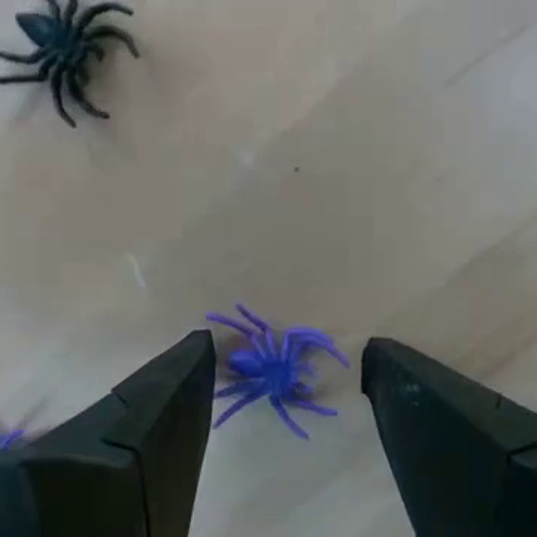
Question: If you had to point to where the black spider is, would you point left or right of centre?
Answer: left

Question: To push the black spider toward the gripper, which side of it should your hand go on, left or right, as seen from the camera?
Answer: left

